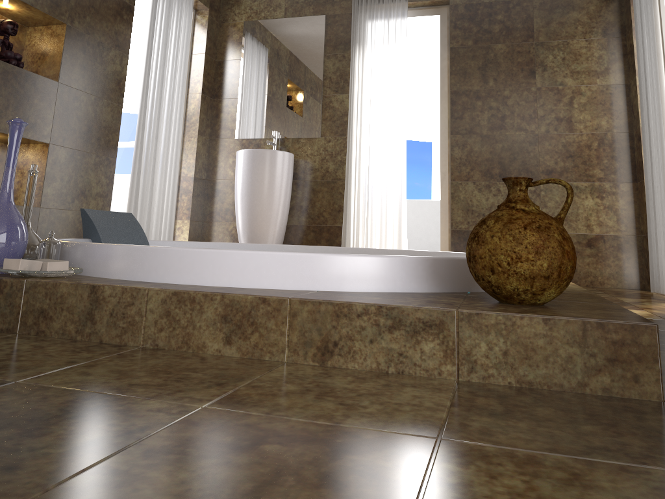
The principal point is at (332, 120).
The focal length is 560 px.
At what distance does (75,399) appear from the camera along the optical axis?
812 millimetres

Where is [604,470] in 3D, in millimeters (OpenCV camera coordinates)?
(305, 392, 629)

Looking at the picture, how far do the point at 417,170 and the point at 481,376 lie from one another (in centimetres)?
1953

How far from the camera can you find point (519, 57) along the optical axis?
430 centimetres

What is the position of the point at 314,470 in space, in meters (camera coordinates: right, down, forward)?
(-0.02, 0.37, 0.60)

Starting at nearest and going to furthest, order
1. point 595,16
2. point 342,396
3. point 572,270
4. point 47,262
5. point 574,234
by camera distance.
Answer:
point 342,396 → point 572,270 → point 47,262 → point 574,234 → point 595,16

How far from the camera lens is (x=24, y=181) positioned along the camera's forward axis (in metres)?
3.14

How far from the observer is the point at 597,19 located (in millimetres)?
4199

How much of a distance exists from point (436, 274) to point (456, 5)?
3465 mm

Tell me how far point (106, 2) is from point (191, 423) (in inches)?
134

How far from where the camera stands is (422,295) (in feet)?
4.30

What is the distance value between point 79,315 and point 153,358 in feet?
0.91

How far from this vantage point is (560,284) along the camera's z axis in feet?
3.74

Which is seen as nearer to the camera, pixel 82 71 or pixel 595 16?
pixel 82 71

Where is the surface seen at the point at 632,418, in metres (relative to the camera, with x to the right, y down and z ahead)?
(0.44, 0.44, 0.83)

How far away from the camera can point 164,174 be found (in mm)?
4155

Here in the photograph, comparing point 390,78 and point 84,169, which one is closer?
point 84,169

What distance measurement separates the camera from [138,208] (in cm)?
384

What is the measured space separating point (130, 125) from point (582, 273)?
12.2ft

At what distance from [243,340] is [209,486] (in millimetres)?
613

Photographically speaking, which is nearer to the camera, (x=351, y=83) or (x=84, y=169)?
(x=84, y=169)

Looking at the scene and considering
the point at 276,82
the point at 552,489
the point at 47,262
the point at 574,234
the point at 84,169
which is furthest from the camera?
the point at 276,82

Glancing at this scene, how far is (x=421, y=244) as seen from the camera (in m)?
6.72
